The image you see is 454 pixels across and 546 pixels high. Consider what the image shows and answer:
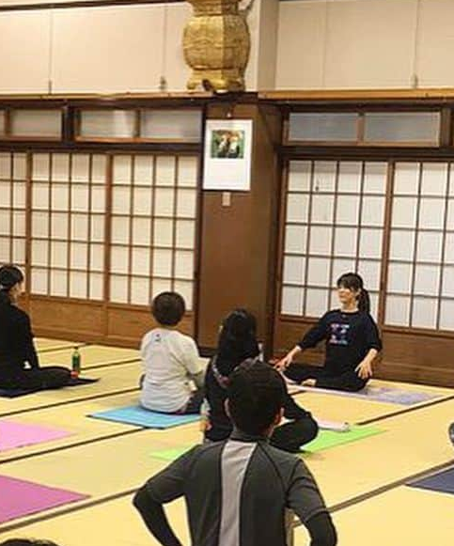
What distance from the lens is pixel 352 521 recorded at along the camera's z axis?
5.59 m

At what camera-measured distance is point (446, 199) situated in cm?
1006

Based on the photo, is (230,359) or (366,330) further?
(366,330)

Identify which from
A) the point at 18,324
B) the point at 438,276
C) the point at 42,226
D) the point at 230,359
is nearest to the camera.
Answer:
the point at 230,359

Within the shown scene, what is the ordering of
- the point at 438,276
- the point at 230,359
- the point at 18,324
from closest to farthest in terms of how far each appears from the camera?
the point at 230,359 → the point at 18,324 → the point at 438,276

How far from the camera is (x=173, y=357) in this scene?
794 cm

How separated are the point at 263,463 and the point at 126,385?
17.9 feet

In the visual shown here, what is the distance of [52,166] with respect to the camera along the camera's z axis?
11.9 meters

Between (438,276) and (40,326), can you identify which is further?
(40,326)

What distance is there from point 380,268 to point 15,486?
5083 mm

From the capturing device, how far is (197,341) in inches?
426

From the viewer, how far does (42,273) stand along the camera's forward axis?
12.2 m

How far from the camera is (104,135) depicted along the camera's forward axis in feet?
38.3

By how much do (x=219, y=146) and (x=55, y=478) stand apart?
16.5 ft

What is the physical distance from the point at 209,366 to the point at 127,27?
220 inches

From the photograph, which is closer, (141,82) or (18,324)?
(18,324)

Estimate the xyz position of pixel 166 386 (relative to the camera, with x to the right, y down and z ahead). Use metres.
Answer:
(-0.37, 0.69, 7.94)

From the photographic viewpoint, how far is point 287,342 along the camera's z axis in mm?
10946

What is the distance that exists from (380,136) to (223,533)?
6877 mm

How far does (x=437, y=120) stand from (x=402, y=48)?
2.15 feet

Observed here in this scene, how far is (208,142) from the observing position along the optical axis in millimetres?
10787

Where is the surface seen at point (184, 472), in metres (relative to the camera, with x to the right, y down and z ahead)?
(-0.13, 0.59, 3.85)

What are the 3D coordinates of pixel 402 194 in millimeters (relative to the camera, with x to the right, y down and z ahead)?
(1352, -602, 10241)
